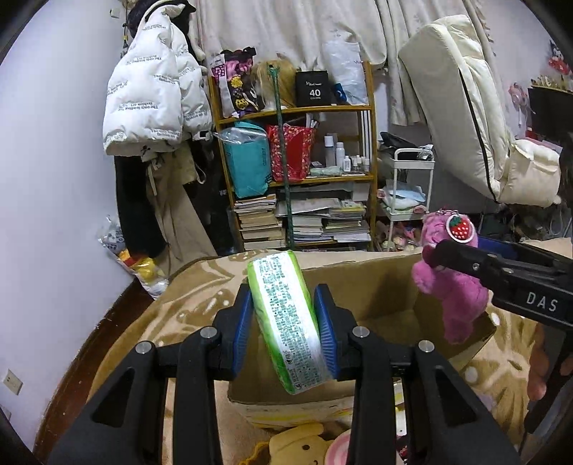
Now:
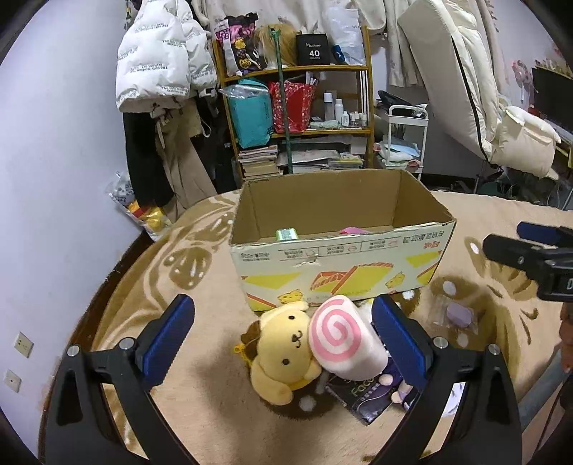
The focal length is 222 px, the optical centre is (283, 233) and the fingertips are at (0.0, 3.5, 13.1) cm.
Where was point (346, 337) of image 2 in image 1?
out of view
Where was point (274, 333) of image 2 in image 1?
[287, 464]
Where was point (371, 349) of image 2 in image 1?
out of view
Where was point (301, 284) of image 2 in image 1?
[316, 416]
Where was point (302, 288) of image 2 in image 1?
[317, 417]
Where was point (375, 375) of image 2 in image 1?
out of view
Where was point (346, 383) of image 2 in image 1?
out of view
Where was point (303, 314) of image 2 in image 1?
[320, 441]
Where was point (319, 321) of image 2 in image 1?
[337, 456]
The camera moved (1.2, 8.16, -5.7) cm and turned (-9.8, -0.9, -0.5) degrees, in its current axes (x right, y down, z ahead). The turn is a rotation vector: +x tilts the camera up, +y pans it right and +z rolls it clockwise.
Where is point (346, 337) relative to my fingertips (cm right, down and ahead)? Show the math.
In image 1: out of view, so can't triangulate
Estimated depth ~ 16.0 cm
Right of the camera ~ 5.1 cm
Down from the camera ~ 8.4 cm
Offset = (right, down, depth) - fingertips = (5.1, 8.4, 16.0) - (0.0, 3.5, 13.1) = (5.1, 4.9, 2.9) cm
If I closed now, would that point be between the fingertips? no
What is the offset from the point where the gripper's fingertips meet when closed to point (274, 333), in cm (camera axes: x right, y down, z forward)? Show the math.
In image 1: (287, 464)
Lens distortion: too large to triangulate
Estimated depth ~ 19.8 cm
Right of the camera ~ -0.9 cm
Down from the camera ~ 9.6 cm
Offset = (right, down, depth) - fingertips = (-0.9, 9.6, 19.8) - (0.0, 3.5, 13.1) = (-0.9, 6.1, 6.7) cm
If I closed now, would that point be between the fingertips? no
